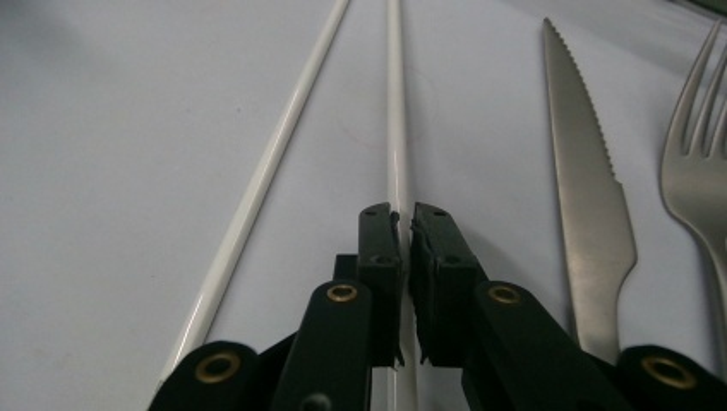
Range to the loose chopstick at pixel <275, 161> in mm? A rough figure will do. Number only.

141

How far is the loose chopstick at pixel <275, 161> from the serrated knife at pixel <588, 187> in mm? A rough figure will do. Number only.

110

The fork at pixel <698, 161>: more than 290 millimetres from the lens or not?

No.

depth check: the serrated knife at pixel <588, 187> beyond the spot at pixel <119, 33>?

No.

At what distance from the camera does the spot at pixel <155, 177> appear in mm? A rough figure will do. Number only.

146

Along the viewing direction, how far away is the spot at pixel <112, 156> in mm? A rough figure will do. Number only.

152

Let me know the depth of the spot at pixel <55, 257>. In mm, please. A rough figure will do. Number only.

138

Depth of the spot at pixel <194, 310> from the viewer in mm? A rough figure will do. Number only.

124

